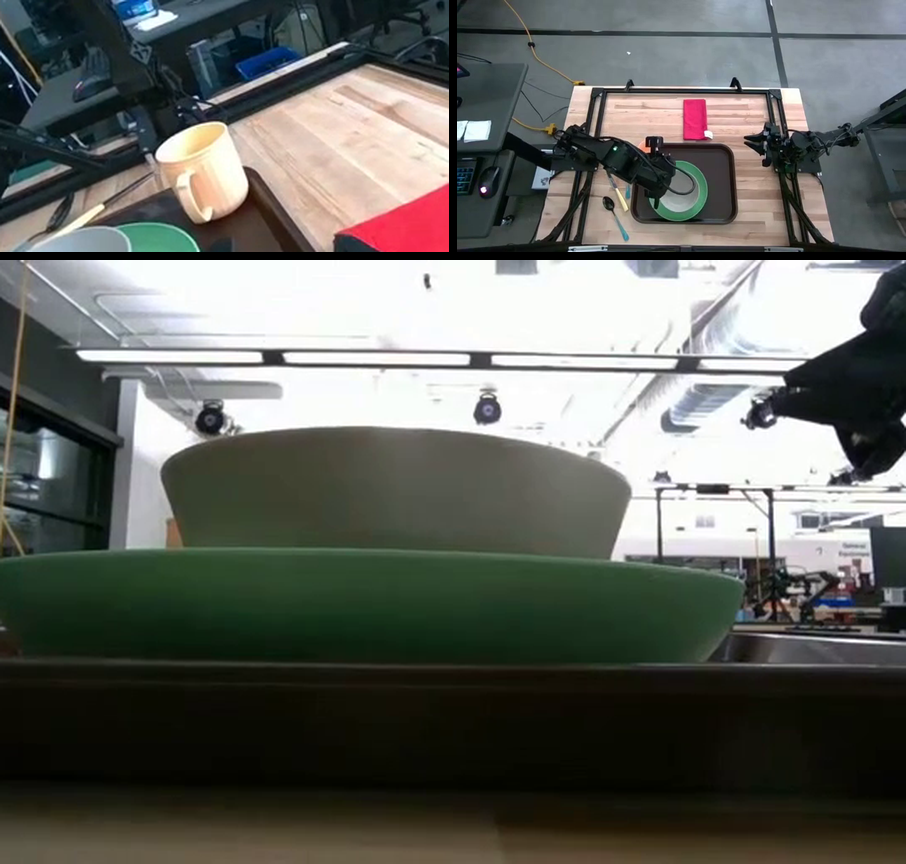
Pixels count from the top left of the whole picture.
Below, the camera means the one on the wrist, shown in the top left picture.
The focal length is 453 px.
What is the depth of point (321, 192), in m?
0.498
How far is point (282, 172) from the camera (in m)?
0.566
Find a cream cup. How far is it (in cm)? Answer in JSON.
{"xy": [201, 174], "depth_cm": 47.9}
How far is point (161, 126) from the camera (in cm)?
76.4
